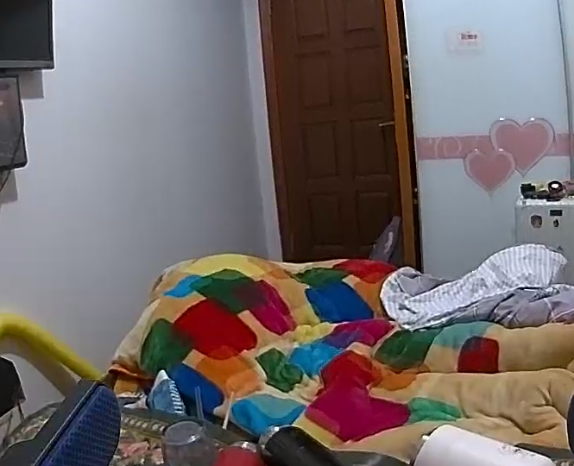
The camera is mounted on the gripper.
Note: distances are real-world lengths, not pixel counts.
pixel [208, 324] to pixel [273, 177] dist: 2.3 m
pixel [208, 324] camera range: 1.1 m
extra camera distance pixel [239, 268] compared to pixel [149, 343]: 0.2 m
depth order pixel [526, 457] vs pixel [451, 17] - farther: pixel [451, 17]
